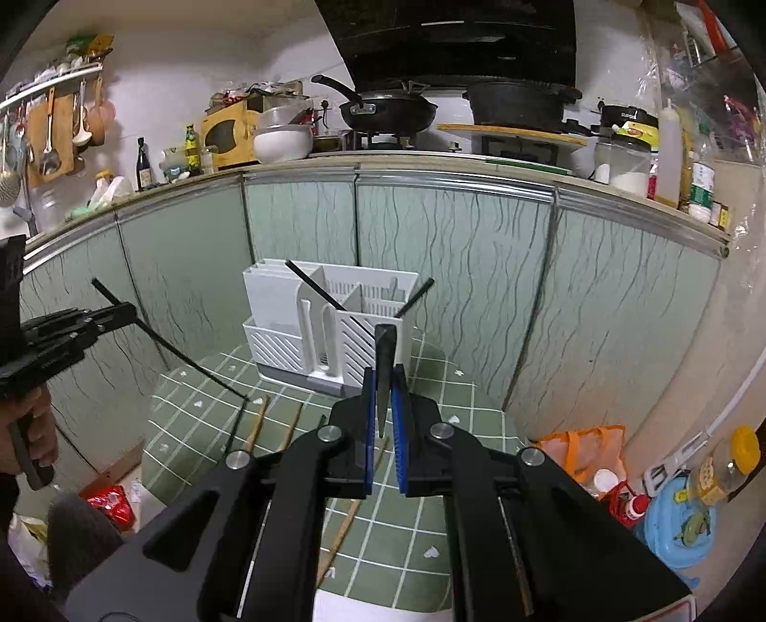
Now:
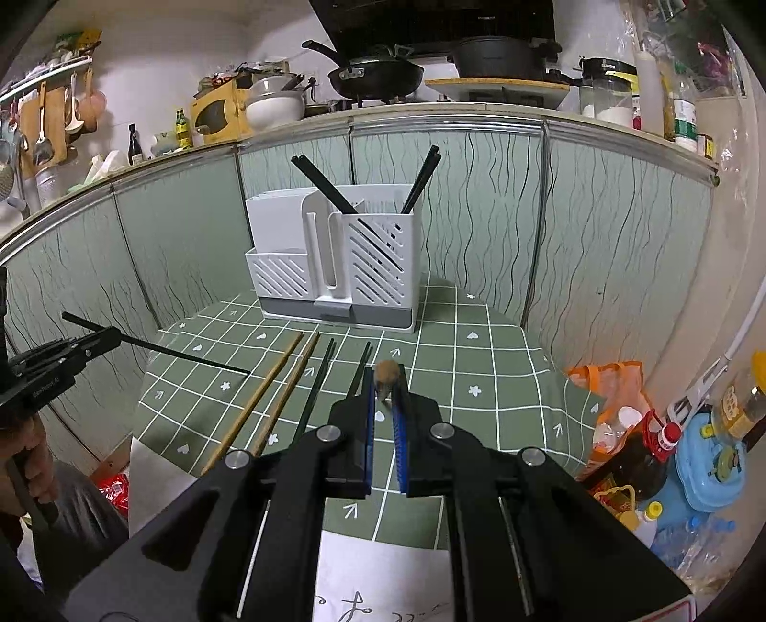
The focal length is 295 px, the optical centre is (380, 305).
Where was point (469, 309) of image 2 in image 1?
[456, 388]
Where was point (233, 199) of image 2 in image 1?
[238, 231]
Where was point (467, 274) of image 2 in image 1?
[462, 333]
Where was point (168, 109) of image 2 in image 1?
[178, 124]
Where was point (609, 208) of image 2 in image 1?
[611, 282]
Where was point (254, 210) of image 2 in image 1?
[252, 285]
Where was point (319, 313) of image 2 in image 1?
[312, 386]
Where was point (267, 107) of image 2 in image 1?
[274, 140]
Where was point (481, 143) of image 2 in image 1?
[488, 206]
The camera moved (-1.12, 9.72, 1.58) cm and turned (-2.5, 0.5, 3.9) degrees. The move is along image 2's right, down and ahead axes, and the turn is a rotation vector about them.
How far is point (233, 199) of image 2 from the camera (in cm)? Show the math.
Same point in image 1: (238, 231)
Lens distortion: too large to triangulate
Depth by eye ≈ 86.1 cm
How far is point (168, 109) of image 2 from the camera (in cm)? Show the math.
Same point in image 1: (178, 124)
Lens distortion: too large to triangulate
Depth by eye ≈ 87.4 cm
